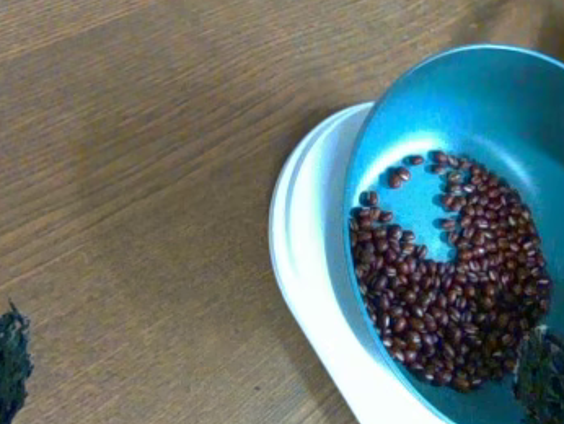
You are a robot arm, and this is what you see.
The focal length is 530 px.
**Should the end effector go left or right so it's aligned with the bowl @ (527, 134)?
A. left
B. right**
B. right

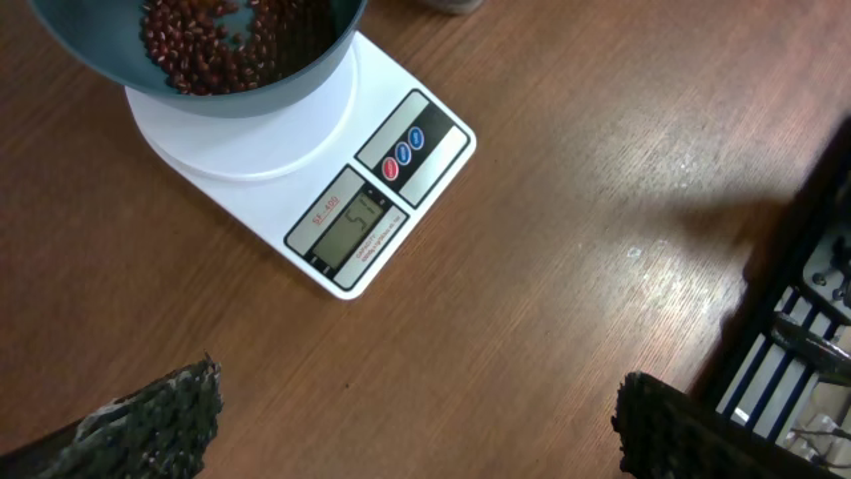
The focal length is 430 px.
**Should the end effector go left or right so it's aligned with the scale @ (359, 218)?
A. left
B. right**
A. left

